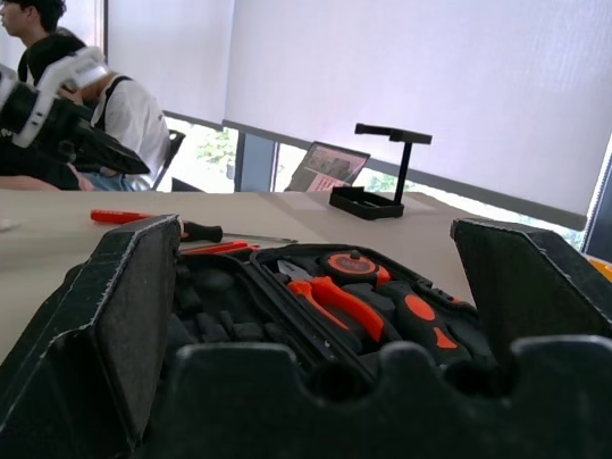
the depth at the point at [285, 217]? A rough figure will do.
68 cm

Measured from the camera, is the point at [201, 422] farther than the point at [457, 192]? True or false?
false

Which is closest to the camera between the point at [476, 289] and the point at [64, 308]?
the point at [64, 308]

Tell me the distance from the camera to the point at [122, 305]. A rough figure will do.
7 cm

Range to the point at [541, 57]? A rough figure will do.
87 cm

Using depth, how far is the point at [541, 57] from the point at [64, 308]? A rough figure will do.
101 cm

